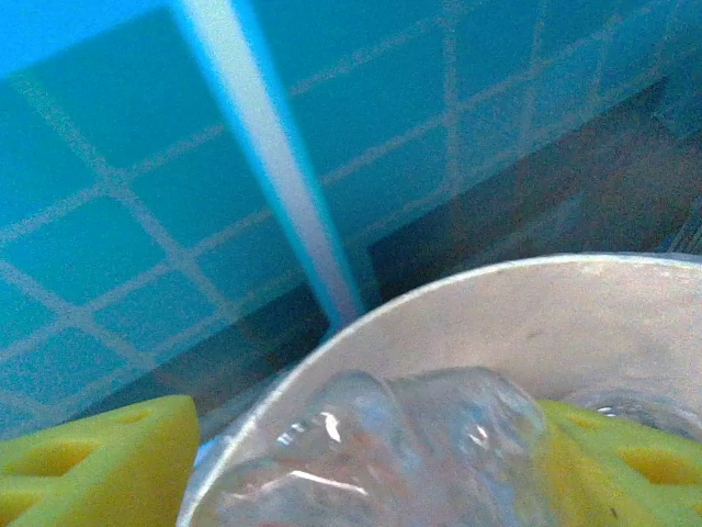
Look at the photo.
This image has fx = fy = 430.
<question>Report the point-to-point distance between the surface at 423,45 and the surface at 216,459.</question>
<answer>~14.6 centimeters</answer>
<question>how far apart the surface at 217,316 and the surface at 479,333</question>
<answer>~11.0 centimeters</answer>
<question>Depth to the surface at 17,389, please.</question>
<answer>~14.3 centimeters</answer>
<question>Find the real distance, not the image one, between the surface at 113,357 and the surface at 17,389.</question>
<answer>~3.0 centimeters</answer>
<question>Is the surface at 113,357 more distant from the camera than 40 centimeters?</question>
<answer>no</answer>
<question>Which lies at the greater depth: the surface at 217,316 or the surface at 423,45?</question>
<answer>the surface at 217,316</answer>
